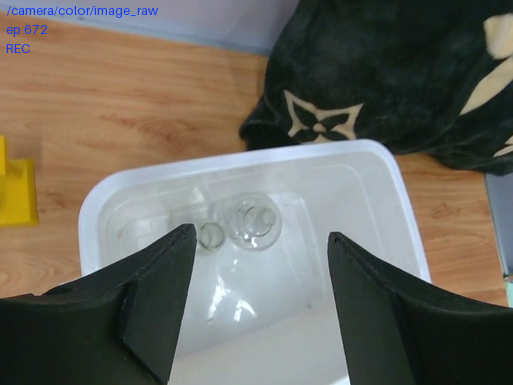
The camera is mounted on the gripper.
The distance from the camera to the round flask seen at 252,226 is 40.9 cm.
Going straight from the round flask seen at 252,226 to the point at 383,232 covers 16.1 cm.
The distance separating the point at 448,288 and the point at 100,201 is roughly 63.1 cm.
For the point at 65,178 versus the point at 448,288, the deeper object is the point at 448,288.
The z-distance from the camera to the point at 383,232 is 38.8 cm.
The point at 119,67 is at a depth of 45.0 cm.
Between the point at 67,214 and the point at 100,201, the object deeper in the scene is the point at 67,214.
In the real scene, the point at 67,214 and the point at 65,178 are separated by 4.5 cm, point to point.
